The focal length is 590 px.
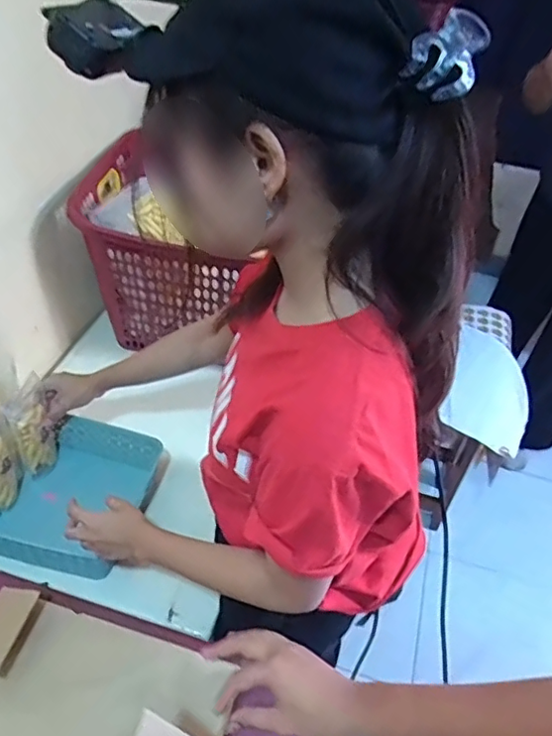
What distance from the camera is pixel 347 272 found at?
48.2 cm

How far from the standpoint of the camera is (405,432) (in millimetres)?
489

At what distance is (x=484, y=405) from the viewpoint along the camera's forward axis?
1.75 m

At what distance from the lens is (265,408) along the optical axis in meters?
0.49

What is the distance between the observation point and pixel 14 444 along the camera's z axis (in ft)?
2.84

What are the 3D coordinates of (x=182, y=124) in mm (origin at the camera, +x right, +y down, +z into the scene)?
(-66, -173, 424)

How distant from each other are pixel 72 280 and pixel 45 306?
3.33 inches

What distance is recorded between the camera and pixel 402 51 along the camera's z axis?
390mm

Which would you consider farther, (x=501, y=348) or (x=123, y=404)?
(x=501, y=348)

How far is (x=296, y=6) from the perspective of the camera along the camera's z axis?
0.36 metres

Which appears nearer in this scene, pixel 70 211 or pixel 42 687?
pixel 42 687

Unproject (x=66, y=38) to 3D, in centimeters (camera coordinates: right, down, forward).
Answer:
(-14.6, -23.0, 41.9)

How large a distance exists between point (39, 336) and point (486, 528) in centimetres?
139.1

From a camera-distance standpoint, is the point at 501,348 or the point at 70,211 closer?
the point at 70,211

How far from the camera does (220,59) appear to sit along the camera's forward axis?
15.00 inches

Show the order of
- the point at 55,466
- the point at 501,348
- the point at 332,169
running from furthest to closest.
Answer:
the point at 501,348, the point at 55,466, the point at 332,169

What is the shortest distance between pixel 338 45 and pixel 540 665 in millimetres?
1716

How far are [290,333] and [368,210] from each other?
0.394 feet

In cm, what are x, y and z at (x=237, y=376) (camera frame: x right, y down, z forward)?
(-3.8, 0.9, 57.9)

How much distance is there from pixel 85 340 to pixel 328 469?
34.37 inches

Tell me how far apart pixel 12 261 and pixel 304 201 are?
728 millimetres

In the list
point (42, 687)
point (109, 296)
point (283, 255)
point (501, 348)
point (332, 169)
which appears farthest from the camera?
point (501, 348)

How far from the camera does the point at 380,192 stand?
45.0 cm
